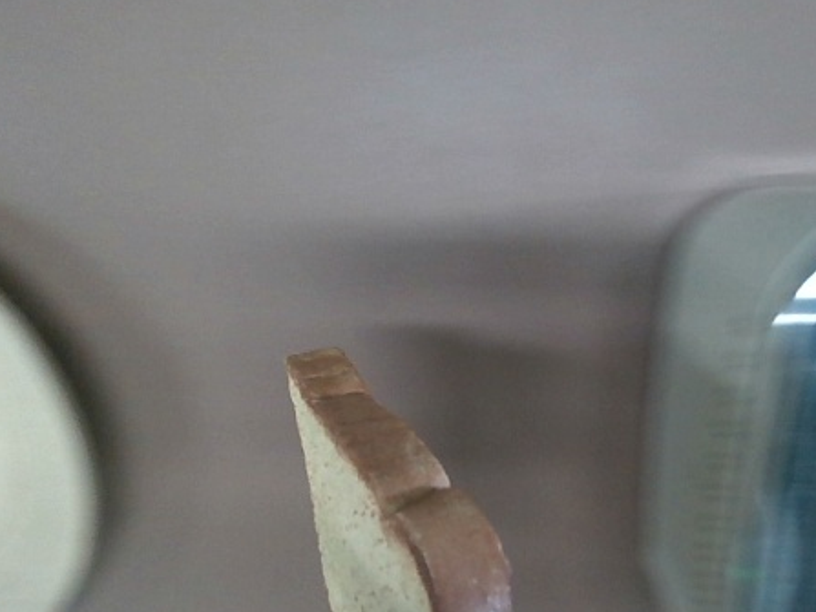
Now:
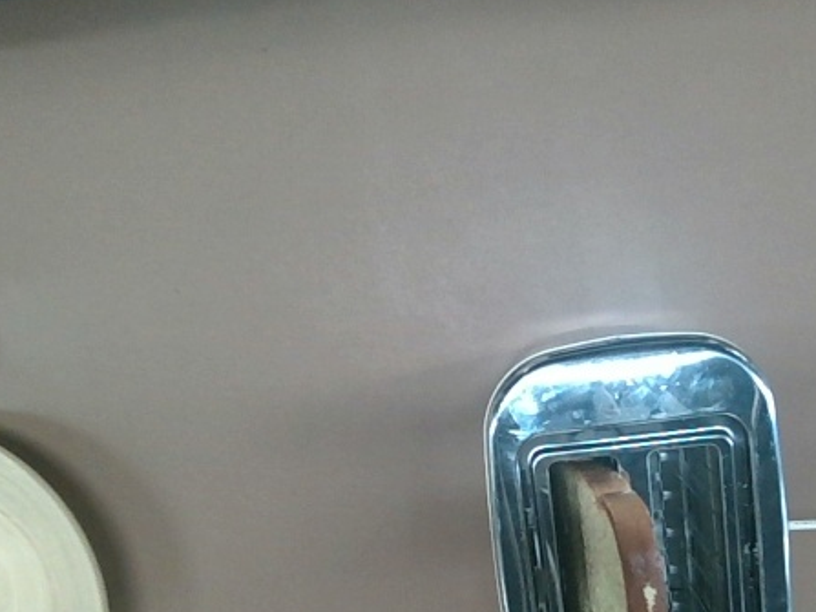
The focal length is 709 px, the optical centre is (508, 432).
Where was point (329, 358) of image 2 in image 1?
[429, 167]
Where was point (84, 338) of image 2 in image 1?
[54, 83]
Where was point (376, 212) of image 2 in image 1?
out of view
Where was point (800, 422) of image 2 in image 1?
out of view
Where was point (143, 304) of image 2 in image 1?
[150, 39]
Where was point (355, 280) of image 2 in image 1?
[484, 50]
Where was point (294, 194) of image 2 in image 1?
out of view
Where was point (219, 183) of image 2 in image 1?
out of view
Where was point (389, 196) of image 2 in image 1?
out of view
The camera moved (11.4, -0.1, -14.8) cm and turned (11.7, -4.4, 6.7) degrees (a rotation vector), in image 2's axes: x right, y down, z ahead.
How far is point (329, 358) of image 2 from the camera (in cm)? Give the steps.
Same point in image 1: (429, 167)
Lens distortion: small
Corrected for the turn = (429, 167) rotated by (-11.7, 4.4, -6.7) degrees = (466, 330)
Shift in x = 466 − 329 = 137 px
Pixels from centre = 466 − 508 = -42 px
Depth = (focal length × move right − pixels from centre × move ahead) / shift = (709 × 11.4 − (-42) × (-14.8)) / 137 = (8082.6 − 621.6) / 137 = 7461 / 137 = 54.5 cm
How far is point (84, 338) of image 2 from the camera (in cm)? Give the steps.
Same point in image 1: (54, 83)
Lens distortion: small
Corrected for the turn = (54, 83) rotated by (-11.7, 4.4, -6.7) degrees = (128, 304)
Shift in x = 128 − 84 = 44 px
Pixels from centre = 128 − 508 = -380 px
Depth = (focal length × move right − pixels from centre × move ahead) / shift = (709 × 11.4 − (-380) × (-14.8)) / 44 = (8082.6 − 5624) / 44 = 2458.6 / 44 = 55.9 cm
